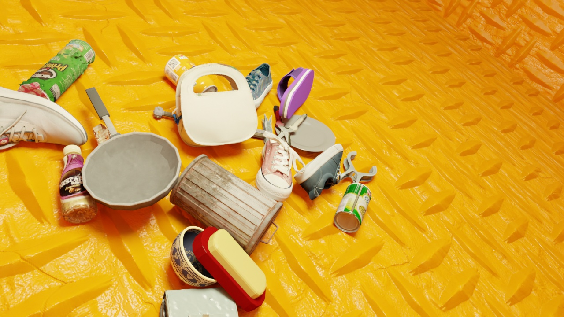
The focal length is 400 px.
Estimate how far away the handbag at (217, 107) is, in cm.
98.5
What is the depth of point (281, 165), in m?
0.904
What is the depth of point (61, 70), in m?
0.905
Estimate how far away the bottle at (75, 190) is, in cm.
77.5
